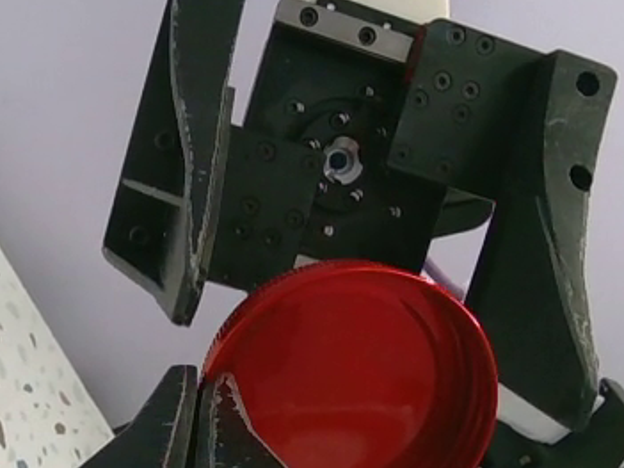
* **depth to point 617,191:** 31.4 inches
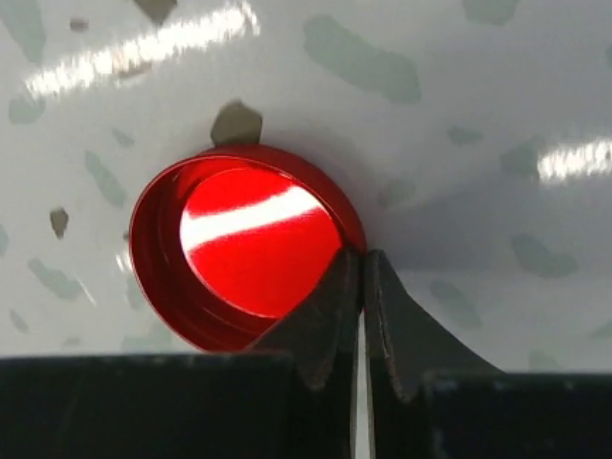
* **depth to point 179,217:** 6.4 inches
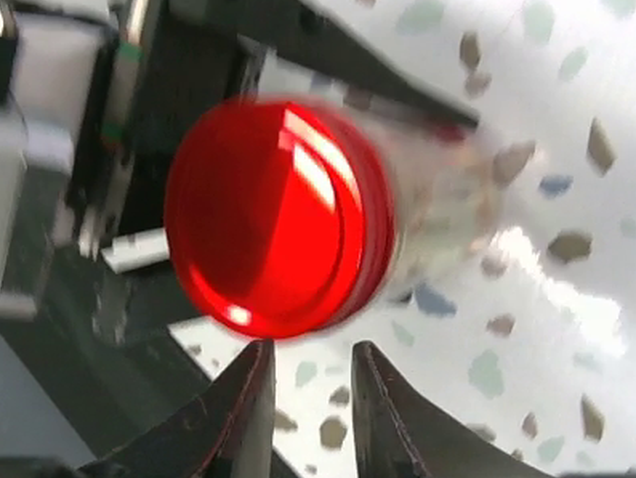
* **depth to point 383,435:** 3.5 inches
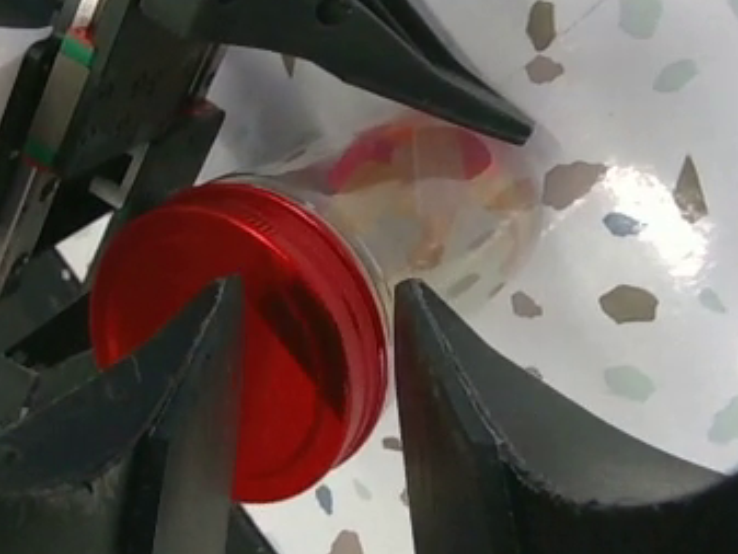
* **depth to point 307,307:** 6.0 inches
